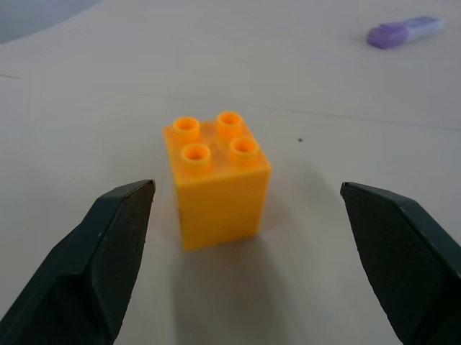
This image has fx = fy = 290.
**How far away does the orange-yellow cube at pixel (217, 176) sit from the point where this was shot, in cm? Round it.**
10 centimeters

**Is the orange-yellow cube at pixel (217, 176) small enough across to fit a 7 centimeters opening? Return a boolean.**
True

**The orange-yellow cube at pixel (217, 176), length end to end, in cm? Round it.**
5 centimeters

